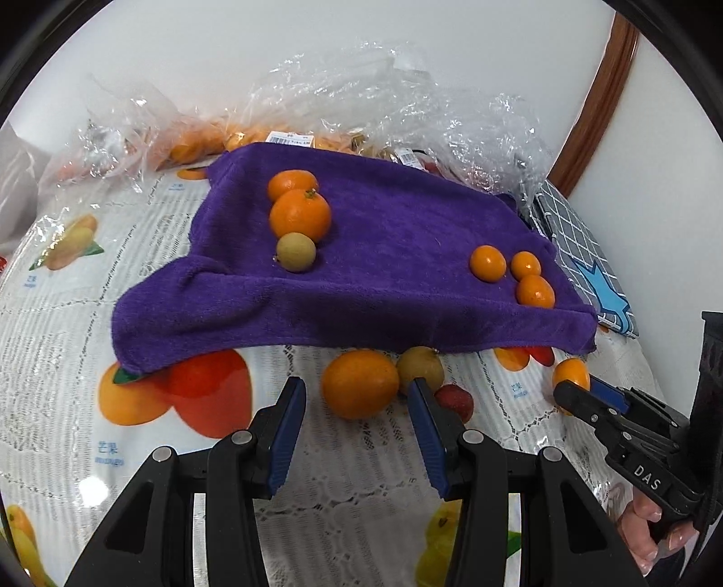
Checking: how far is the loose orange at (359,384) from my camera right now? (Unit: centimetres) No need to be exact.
Estimated at 11 cm.
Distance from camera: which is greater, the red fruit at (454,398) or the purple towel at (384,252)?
That's the purple towel.
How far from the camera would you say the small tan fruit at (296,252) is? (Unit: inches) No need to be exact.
Maybe 6 in.
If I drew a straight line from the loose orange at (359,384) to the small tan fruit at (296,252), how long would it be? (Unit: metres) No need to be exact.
Just about 0.09 m.
